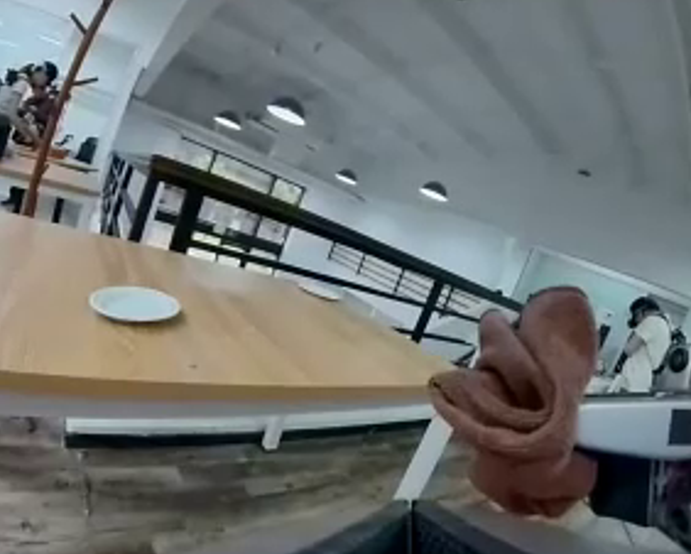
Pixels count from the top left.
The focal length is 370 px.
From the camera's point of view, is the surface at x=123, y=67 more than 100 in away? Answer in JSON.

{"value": true}

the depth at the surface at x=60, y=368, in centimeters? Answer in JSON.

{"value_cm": 34.3}

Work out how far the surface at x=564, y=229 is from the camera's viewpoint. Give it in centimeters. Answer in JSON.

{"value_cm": 519.4}

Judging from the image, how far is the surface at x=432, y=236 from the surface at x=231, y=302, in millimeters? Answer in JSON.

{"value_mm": 5960}

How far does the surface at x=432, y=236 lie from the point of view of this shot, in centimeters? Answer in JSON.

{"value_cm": 645.4}

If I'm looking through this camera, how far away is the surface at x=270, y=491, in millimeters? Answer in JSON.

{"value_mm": 1301}

